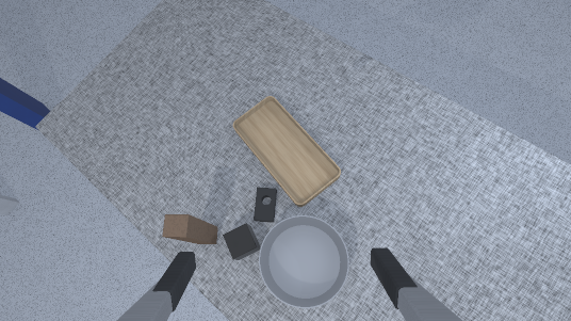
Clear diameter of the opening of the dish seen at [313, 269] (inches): 5.6
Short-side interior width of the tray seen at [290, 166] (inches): 4.0
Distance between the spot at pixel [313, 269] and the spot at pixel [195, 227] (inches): 8.6
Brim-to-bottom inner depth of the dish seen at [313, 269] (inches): 1.9
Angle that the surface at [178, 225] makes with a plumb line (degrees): 90
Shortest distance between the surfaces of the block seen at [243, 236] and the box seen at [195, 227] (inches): 1.0
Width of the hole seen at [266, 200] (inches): 0.7
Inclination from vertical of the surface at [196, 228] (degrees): 0
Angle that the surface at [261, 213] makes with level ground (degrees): 1
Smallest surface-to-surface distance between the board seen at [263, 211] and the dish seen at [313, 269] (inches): 0.8
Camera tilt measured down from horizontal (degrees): 69
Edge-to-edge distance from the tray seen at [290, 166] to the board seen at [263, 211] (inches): 0.4
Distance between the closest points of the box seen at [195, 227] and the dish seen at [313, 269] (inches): 3.7
